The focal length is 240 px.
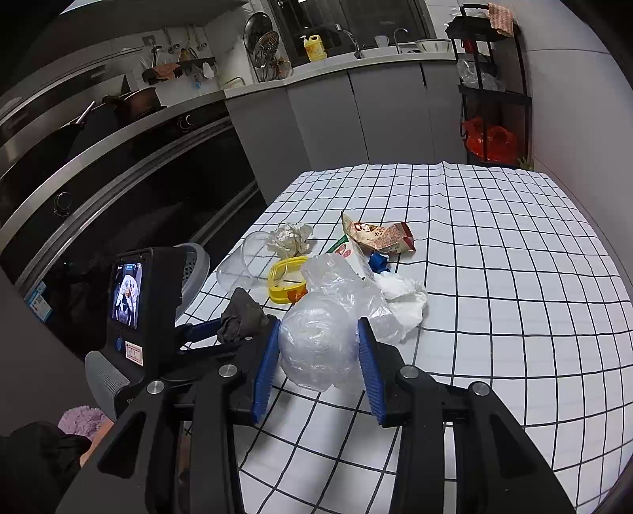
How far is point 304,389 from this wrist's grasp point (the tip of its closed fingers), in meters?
0.113

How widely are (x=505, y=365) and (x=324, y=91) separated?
1.298 m

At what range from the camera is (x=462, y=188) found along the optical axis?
394 millimetres

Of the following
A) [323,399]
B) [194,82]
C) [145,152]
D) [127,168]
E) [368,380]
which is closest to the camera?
[368,380]

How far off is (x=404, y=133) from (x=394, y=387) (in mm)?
1251

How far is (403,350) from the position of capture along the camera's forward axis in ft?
0.694

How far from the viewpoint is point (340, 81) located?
3.026 ft

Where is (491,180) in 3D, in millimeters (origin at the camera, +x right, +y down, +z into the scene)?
(366, -189, 390)

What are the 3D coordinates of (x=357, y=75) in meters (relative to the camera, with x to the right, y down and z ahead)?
(0.190, -0.928, 0.875)

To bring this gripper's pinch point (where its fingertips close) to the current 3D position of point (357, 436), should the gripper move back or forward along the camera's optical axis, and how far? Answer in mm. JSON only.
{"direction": "forward", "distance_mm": 34}

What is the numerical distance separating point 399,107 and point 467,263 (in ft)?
3.398

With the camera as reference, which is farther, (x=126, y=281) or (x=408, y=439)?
(x=126, y=281)

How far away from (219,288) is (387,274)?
0.257 metres

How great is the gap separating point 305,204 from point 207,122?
1.756 feet

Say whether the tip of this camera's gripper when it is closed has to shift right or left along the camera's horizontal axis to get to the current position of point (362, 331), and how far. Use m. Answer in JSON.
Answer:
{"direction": "right", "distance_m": 0.019}

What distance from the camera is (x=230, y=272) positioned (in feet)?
1.265

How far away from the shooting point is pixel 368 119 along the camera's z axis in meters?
1.031

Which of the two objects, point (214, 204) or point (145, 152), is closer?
point (145, 152)

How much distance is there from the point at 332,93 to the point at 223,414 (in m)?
1.316

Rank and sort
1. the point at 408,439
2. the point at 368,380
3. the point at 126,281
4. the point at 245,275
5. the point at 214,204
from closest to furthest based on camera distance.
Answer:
the point at 408,439, the point at 368,380, the point at 126,281, the point at 245,275, the point at 214,204

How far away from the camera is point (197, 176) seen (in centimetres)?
67.1

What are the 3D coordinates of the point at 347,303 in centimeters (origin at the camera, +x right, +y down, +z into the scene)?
(1.8, 2.0, 14.3)

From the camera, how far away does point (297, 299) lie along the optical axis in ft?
0.916

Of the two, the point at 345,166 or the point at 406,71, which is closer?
the point at 406,71

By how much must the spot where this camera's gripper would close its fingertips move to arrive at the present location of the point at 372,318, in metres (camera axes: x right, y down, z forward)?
(0.031, -0.009, 0.008)

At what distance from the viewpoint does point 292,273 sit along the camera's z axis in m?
0.342

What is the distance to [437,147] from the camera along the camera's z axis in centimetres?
99.1
